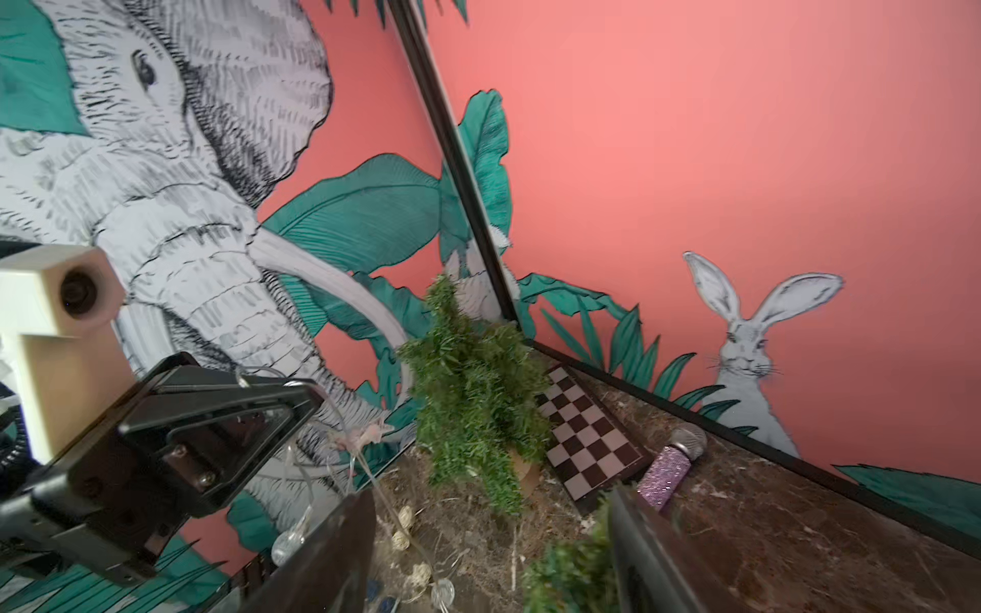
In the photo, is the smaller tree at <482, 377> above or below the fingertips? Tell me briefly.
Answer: In the photo, the smaller tree at <482, 377> is above the fingertips.
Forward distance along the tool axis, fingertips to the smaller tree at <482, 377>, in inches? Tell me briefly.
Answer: Looks like 11.8 inches.
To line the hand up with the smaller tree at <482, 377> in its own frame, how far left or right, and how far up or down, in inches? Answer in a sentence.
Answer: It's 0.3 inches left and 7.0 inches down.
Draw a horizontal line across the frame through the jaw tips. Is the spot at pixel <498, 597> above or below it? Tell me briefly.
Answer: In the frame, the spot at pixel <498, 597> is below the jaw tips.
